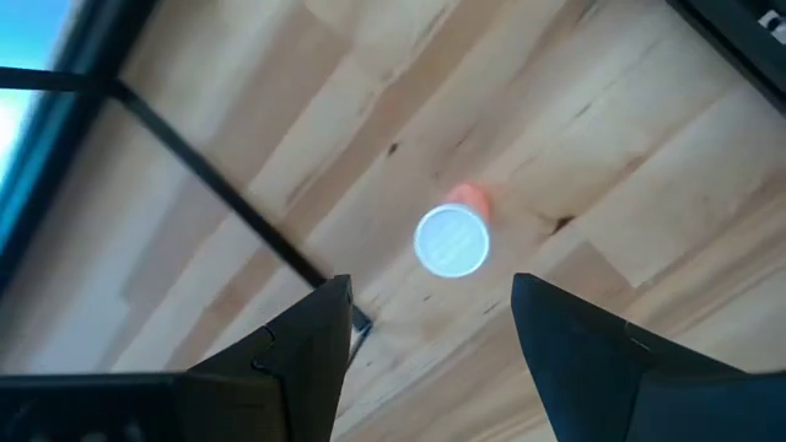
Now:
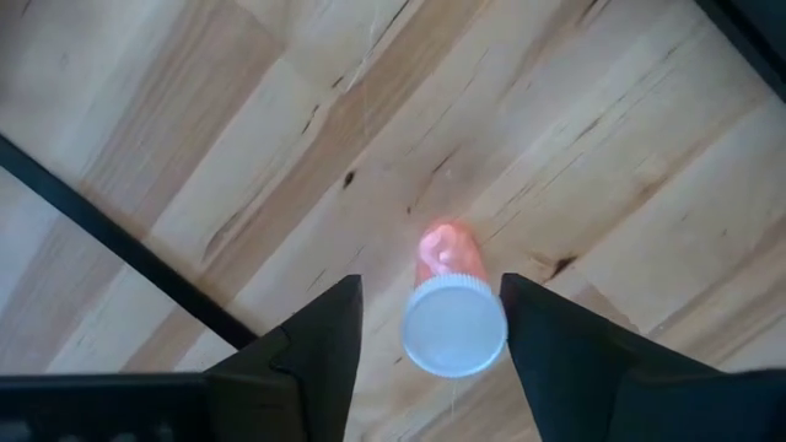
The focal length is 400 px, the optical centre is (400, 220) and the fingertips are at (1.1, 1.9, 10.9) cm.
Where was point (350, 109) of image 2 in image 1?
[395, 96]
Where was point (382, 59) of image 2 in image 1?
[420, 57]
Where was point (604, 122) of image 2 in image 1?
[597, 104]
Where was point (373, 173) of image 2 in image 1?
[412, 145]
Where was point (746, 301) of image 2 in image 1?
[727, 263]
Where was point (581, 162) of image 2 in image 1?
[578, 137]
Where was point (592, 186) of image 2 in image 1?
[587, 156]
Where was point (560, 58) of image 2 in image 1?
[559, 53]
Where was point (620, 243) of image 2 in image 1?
[613, 206]
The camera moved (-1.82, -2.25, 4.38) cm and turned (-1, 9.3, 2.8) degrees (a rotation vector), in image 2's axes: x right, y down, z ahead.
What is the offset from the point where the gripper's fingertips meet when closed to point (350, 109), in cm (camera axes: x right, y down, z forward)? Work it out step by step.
Same point in image 1: (395, 96)
Lens distortion: small
With the camera's turn undone = (395, 96) rotated by (1, -9.3, -2.8) degrees = (323, 88)
Shift in x = 323 - 350 = -27 px
Pixels from centre = 323 - 400 = -77 px
Depth = (focal length × move right - pixels from centre × move ahead) / shift = (400 × (-1.82) - (-77) × 4.38) / (-27) = (-728 - (-337.26)) / (-27) = -390.74 / (-27) = 14.5 cm
Right of the camera = (x - centre x) × depth / focal length = (350 - 400) × 14.5 / 400 = -1.8 cm
Down from the camera = (y - centre y) × depth / focal length = (109 - 220) × 14.5 / 400 = -4.0 cm
Offset = (right, down, depth) - fingertips = (-1.8, -4.0, 14.5) - (1.1, 1.9, 10.9) = (-2.9, -5.9, 3.6) cm
Between the fingers? no
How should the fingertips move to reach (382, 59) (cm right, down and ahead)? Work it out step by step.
Same point in image 1: (420, 57)
Lens distortion: small
With the camera's turn undone = (420, 57) rotated by (1, -9.3, -2.8) degrees = (346, 48)
Shift in x = 346 - 382 = -36 px
Pixels from centre = 346 - 400 = -54 px
Depth = (focal length × move right - pixels from centre × move ahead) / shift = (400 × (-1.82) - (-54) × 4.38) / (-36) = (-728 - (-236.52)) / (-36) = -491.48 / (-36) = 13.7 cm
Right of the camera = (x - centre x) × depth / focal length = (382 - 400) × 13.7 / 400 = -0.6 cm
Down from the camera = (y - centre y) × depth / focal length = (59 - 220) × 13.7 / 400 = -5.5 cm
Offset = (right, down, depth) - fingertips = (-0.6, -5.5, 13.7) - (1.1, 1.9, 10.9) = (-1.7, -7.4, 2.8) cm
Between the fingers? no
